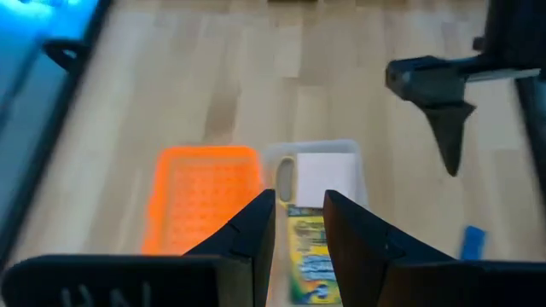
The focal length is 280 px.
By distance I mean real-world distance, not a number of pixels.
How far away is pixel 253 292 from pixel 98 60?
1.905 feet

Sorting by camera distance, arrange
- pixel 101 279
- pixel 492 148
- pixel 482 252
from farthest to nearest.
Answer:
pixel 492 148 > pixel 482 252 > pixel 101 279

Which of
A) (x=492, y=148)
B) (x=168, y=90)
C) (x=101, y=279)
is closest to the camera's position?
(x=101, y=279)

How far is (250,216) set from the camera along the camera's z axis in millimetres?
81

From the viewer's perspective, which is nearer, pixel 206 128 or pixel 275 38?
pixel 206 128

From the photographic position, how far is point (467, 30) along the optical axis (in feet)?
1.507

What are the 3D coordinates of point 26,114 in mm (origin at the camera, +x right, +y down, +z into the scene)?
(-431, -72, 472)

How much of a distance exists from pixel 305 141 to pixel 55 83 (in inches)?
18.21

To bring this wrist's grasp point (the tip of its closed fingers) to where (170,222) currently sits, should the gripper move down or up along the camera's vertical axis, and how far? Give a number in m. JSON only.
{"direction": "down", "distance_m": 0.069}

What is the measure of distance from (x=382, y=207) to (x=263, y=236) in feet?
1.099

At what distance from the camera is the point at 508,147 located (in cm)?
38.4

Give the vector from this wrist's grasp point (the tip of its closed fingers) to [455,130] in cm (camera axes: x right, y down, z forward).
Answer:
(12.8, -3.9, 10.0)

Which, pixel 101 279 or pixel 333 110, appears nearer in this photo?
pixel 101 279

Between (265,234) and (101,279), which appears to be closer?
(101,279)

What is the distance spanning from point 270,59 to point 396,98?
21.4 cm

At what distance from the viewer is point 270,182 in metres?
0.383

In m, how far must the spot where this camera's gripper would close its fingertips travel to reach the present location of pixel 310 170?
0.268

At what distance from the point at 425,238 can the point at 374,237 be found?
340 mm

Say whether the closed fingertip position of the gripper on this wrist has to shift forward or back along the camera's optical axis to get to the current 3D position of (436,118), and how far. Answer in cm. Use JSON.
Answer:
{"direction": "forward", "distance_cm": 9.8}

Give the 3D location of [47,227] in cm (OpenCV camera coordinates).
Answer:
(-33.2, 10.3, 39.7)

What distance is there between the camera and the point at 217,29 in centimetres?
50.4

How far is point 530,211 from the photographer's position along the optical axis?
352mm

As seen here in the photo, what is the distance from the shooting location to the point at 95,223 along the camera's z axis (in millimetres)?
394

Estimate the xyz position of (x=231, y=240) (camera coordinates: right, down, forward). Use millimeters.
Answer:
(-11, 20, 66)

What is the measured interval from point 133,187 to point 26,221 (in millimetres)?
163

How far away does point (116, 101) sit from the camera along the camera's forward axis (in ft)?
1.528

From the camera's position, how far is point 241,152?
0.390m
